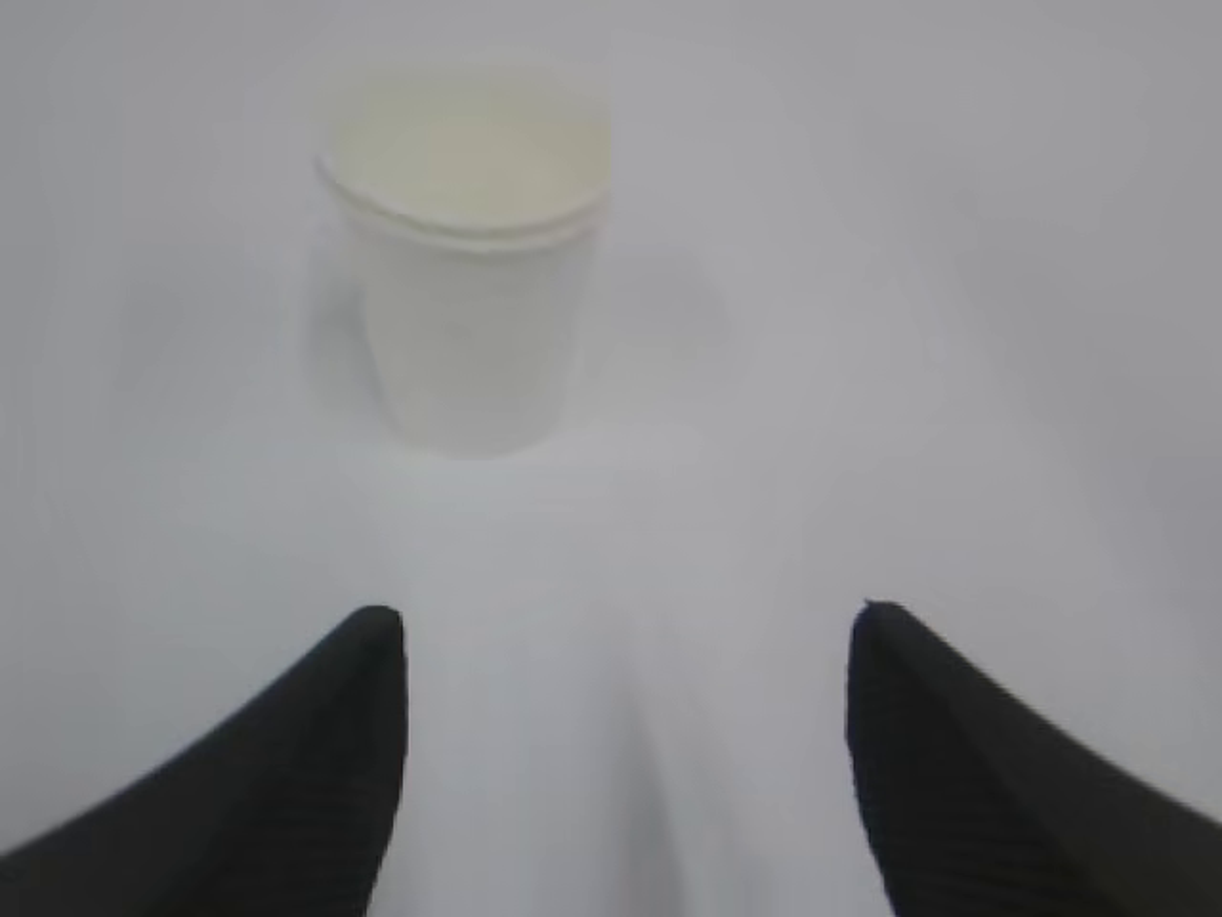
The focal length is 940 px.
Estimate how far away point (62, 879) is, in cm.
6.5
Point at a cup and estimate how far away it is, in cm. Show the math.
Pixel: (464, 172)
Endpoints: (464, 65), (464, 455)
Apparent size = 455 − 65 = 390 px
Real size ≈ 10.0 cm
Depth = focal length × real size / apparent size = 940 × 10.0 / 390 = 24.1 cm
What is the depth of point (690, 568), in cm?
23.4
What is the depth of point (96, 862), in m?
0.067
